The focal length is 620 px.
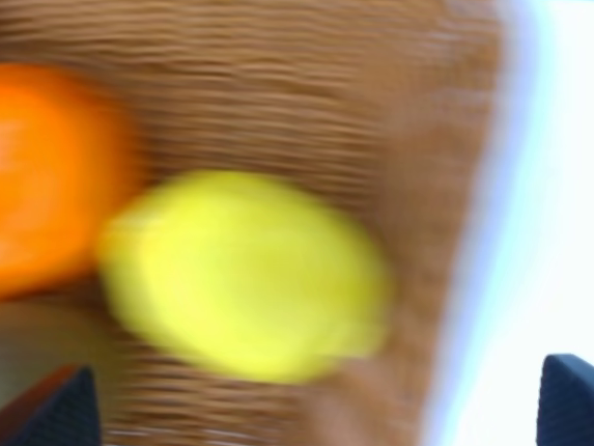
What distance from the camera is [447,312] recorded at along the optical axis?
0.209m

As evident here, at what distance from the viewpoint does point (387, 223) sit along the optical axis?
0.781 ft

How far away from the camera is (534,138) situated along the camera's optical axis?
25.7 centimetres

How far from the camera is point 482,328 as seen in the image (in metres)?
0.255

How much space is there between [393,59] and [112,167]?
4.33 inches

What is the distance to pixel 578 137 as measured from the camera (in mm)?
258

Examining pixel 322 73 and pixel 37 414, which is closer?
pixel 37 414

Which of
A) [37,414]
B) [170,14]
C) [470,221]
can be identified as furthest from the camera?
[170,14]

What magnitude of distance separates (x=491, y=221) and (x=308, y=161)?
0.260ft

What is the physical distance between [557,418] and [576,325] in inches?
6.41

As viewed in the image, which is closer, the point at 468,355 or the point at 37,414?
the point at 37,414

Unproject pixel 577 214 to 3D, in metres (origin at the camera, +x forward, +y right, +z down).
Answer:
(0.258, 0.115, -0.004)

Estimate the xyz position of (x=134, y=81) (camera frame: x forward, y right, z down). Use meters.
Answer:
(0.239, -0.062, -0.054)

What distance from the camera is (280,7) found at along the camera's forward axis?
238mm

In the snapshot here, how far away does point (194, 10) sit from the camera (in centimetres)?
23.7

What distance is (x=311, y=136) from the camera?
24.4cm

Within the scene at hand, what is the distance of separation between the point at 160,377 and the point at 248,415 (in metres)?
0.037
